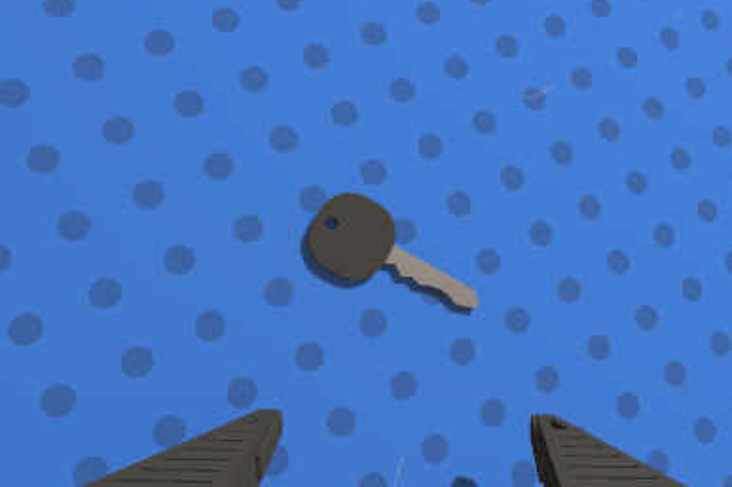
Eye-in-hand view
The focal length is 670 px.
(1) how far from the key at x=372, y=247 are the gripper tips right now
Use centimetres. Digits only.
Solution: 5.0
